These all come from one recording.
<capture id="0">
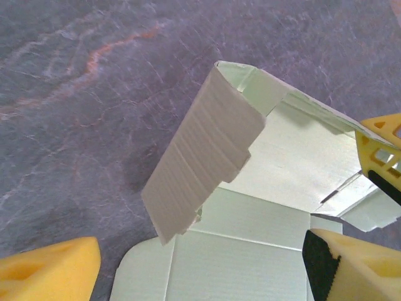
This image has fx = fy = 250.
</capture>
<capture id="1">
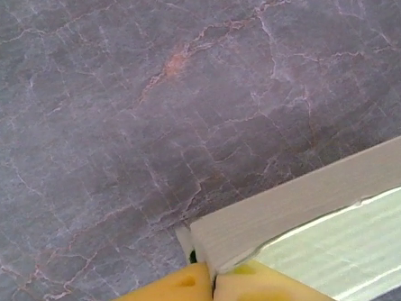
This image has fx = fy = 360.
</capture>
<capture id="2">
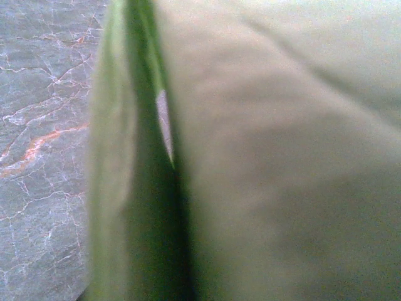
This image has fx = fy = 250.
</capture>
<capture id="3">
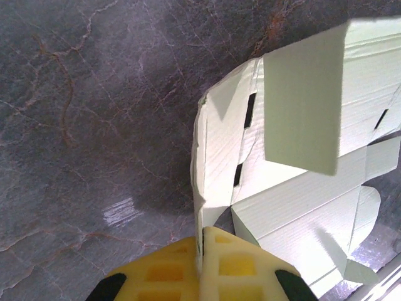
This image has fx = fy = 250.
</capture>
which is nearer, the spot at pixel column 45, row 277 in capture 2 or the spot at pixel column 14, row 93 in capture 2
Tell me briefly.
Going with the spot at pixel column 45, row 277 in capture 2.
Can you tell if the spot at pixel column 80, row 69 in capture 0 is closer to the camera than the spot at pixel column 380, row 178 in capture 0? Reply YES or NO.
NO
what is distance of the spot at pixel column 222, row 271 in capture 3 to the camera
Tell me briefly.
About 6.8 cm from the camera.
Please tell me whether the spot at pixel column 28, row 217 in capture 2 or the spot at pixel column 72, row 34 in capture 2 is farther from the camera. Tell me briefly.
The spot at pixel column 72, row 34 in capture 2 is more distant.
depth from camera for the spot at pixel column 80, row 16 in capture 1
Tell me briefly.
It's 20.0 cm away.
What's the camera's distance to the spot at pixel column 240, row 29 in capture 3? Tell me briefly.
Depth: 12.9 cm.
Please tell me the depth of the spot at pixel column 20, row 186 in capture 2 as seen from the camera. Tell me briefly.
Somewhere near 17.2 cm.
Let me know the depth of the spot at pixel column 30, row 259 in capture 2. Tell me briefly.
About 15.9 cm.
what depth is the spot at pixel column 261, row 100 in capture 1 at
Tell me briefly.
The depth is 21.9 cm.
